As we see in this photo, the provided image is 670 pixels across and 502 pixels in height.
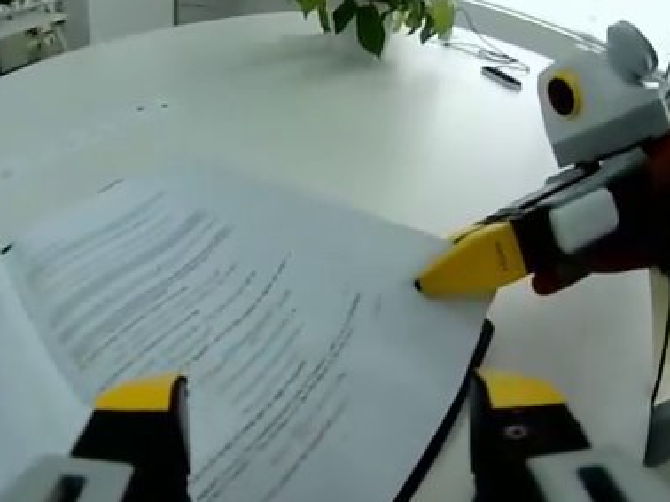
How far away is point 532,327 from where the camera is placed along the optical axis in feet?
0.76

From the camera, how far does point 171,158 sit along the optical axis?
13.03 inches

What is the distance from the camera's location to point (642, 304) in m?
0.25

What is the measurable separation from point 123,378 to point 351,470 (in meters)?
0.12

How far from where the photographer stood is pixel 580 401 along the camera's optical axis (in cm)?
18.8

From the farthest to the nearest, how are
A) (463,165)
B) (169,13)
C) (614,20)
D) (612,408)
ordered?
1. (169,13)
2. (614,20)
3. (463,165)
4. (612,408)

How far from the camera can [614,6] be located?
1312 mm

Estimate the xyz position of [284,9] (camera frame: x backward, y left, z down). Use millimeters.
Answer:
(-2360, 379, -1794)

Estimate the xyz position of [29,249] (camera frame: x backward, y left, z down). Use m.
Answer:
(-0.210, 0.227, 0.007)

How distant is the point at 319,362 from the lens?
0.19 meters

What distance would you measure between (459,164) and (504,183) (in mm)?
55

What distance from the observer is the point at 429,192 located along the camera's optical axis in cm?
34.1

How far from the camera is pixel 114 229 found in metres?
0.24

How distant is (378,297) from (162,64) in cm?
60.6

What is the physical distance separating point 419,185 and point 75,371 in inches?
12.56

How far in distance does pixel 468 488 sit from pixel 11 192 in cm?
43.6

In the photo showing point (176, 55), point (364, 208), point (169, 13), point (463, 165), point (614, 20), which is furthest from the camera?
point (169, 13)

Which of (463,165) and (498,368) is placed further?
(463,165)

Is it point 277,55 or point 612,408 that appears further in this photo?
point 277,55

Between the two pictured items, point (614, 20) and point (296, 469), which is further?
point (614, 20)

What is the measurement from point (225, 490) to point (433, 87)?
0.66 meters

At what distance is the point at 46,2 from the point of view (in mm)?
2980

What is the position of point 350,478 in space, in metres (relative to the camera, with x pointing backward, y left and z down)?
(-0.146, -0.007, 0.103)
